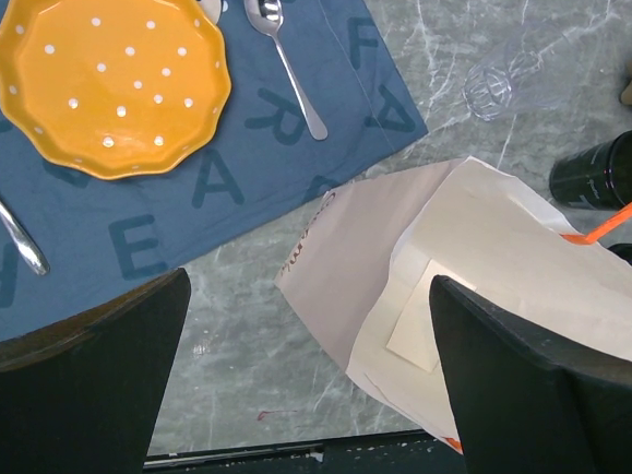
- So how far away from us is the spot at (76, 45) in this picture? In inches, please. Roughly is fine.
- Maybe 15 in.
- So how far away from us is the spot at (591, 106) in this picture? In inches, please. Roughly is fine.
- Maybe 21 in.
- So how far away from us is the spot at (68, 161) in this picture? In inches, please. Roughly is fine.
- Maybe 15 in.
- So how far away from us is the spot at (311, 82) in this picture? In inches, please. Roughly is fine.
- Maybe 17 in.
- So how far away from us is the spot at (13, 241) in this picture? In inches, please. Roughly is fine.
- Maybe 15 in.
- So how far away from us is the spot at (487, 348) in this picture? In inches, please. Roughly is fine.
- Maybe 4 in.
